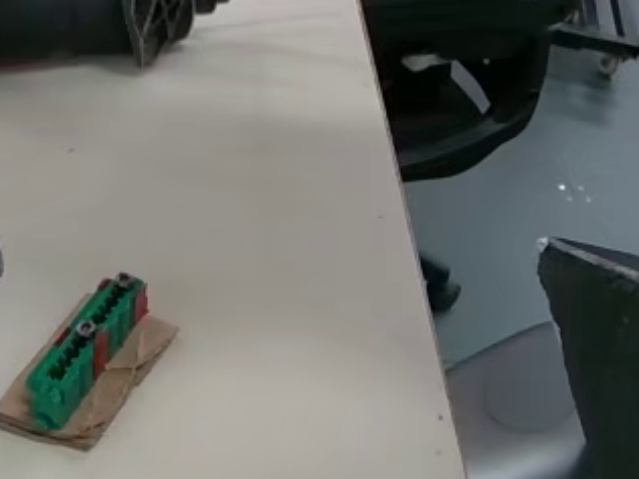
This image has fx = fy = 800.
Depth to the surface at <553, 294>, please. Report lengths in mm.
101
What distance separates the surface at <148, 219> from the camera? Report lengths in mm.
266
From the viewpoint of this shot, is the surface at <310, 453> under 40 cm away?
Yes
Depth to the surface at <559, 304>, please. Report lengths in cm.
9.9
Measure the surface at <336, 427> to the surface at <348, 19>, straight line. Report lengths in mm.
266
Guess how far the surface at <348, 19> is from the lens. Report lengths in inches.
16.6
